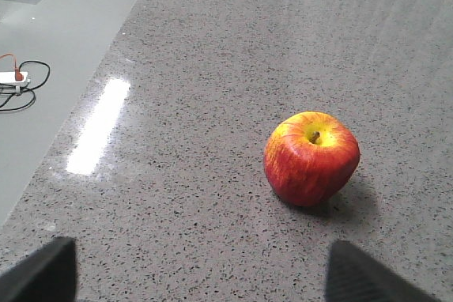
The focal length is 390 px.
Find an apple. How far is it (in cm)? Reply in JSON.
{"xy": [312, 154], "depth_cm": 28.3}
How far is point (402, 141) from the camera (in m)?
0.398
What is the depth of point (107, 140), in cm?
36.7
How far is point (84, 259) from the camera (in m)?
0.279
